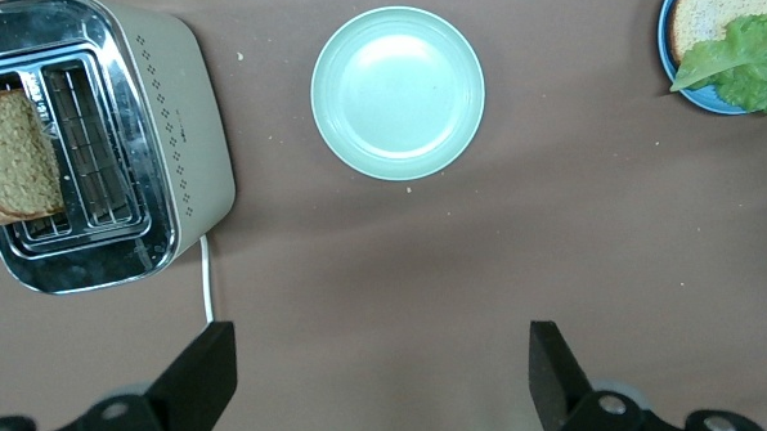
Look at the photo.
Input: Which edge of the photo, left or right, is the toaster nearer to?
Output: Left
Input: If this photo were flipped vertically, would the toaster appear on the right or left side of the gripper?
Output: Left
